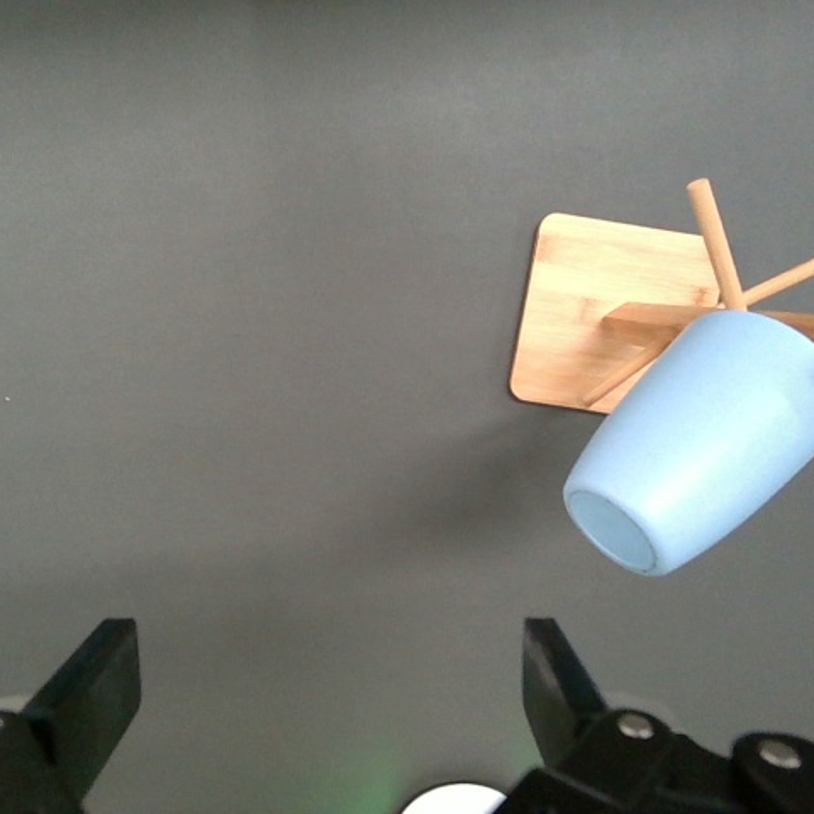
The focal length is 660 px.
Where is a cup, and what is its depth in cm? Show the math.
Position in the image: (735, 407)
Edges: (596, 546), (806, 336)
Size in the image = √((806 − 596)² + (546 − 336)²) = 297 px
True size ≈ 12.1 cm
Distance from the camera = focal length × true size / size in the image = 660 × 12.1 / 297 = 26.9 cm
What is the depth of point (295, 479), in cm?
60.3
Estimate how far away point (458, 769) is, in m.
0.64
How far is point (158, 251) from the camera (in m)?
0.58
